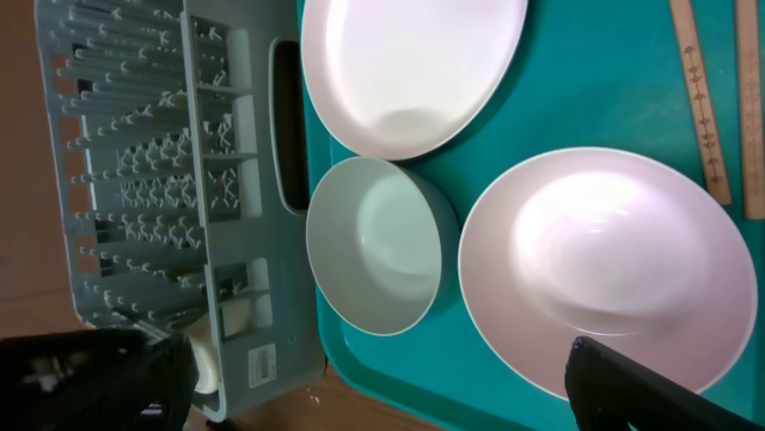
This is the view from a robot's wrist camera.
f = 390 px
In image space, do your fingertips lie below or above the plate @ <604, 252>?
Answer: below
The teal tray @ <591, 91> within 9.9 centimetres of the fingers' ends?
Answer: no
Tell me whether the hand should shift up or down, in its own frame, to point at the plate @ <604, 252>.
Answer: down
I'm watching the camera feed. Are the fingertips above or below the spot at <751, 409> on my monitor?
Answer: above
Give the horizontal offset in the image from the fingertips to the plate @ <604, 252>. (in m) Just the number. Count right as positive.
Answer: 0.119
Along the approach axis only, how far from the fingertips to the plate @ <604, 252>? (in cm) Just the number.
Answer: 10.7
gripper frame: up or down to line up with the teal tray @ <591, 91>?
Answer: up
